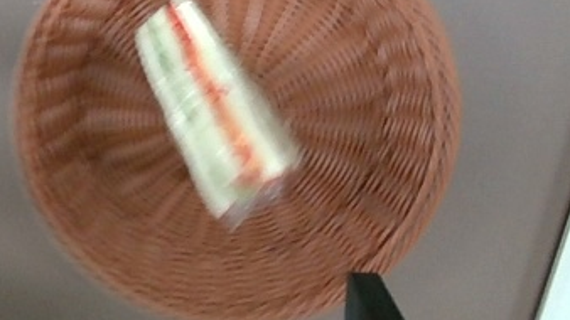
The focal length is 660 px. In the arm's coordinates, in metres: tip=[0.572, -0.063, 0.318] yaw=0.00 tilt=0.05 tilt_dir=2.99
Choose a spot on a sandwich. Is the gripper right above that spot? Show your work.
Sandwich: pixel (209, 106)
Going straight down, the gripper lands at: (203, 100)
Gap right in the image ≈ 0.004 m
Gap up in the image ≈ -0.003 m
Image right, in the arm's axes = (cos(yaw), sin(yaw)) = (cos(0.00), sin(0.00)) = (1.000, 0.000)
Image up, in the arm's axes = (-sin(yaw), cos(yaw)) = (0.000, 1.000)
Move = gap right × image right + gap up × image up = 0.004 × (1.000, 0.000) + (-0.003) × (0.000, 1.000) = (0.004, -0.003) m
Target = tip + move = (0.572, -0.063) + (0.004, -0.003) = (0.576, -0.066) m
Length of the move = √(0.004² + (-0.003)²) = 0.005 m
Lined up (within 0.02 m)? 0.005 < 0.02, so yes
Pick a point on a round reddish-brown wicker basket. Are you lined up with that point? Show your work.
Round reddish-brown wicker basket: pixel (405, 164)
Going straight down, the gripper lands at: (203, 100)
Gap right in the image ≈ 0.135 m
Gap up in the image ≈ -0.057 m
Image right, in the arm's axes = (cos(yaw), sin(yaw)) = (cos(0.00), sin(0.00)) = (1.000, 0.000)
Image up, in the arm's axes = (-sin(yaw), cos(yaw)) = (0.000, 1.000)
Move = gap right × image right + gap up × image up = 0.135 × (1.000, 0.000) + (-0.057) × (0.000, 1.000) = (0.135, -0.057) m
Target = tip + move = (0.572, -0.063) + (0.135, -0.057) = (0.707, -0.120) m
Length of the move = √(0.135² + (-0.057)²) = 0.147 m
Lined up (within 0.02 m)? 0.147 ≥ 0.02, so no
